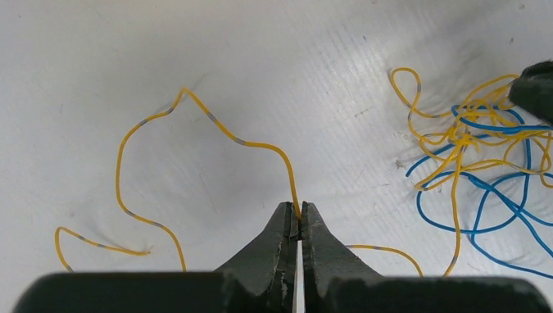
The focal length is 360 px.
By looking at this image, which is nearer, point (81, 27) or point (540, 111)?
point (540, 111)

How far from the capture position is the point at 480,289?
33mm

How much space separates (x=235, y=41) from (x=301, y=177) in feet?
0.261

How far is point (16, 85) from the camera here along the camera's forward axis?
19.7 cm

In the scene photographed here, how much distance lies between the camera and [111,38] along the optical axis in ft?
0.621

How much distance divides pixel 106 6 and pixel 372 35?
0.133 m

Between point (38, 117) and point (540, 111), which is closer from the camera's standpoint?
point (540, 111)

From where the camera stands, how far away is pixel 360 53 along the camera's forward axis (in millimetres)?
185

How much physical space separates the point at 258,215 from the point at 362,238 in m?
0.062

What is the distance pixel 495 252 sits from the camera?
0.686 feet

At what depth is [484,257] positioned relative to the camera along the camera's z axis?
0.210 meters

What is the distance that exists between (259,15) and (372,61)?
62 millimetres

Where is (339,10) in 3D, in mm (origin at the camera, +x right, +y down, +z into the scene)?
(31, -73, 181)

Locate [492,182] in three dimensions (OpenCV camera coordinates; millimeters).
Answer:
(124, 15, 199)

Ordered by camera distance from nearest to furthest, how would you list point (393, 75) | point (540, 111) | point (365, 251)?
point (540, 111) < point (393, 75) < point (365, 251)

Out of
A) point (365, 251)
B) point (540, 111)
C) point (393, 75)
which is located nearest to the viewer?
point (540, 111)

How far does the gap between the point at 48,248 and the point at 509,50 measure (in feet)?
0.917

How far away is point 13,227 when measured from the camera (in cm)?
21.6

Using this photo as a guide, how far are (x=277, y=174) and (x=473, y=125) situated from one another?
11.2cm

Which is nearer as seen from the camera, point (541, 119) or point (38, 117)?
point (541, 119)

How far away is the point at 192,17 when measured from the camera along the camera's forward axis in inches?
7.28

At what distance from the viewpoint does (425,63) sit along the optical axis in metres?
0.185

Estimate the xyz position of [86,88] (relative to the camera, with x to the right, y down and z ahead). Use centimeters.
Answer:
(-9.9, -3.6, 19.6)
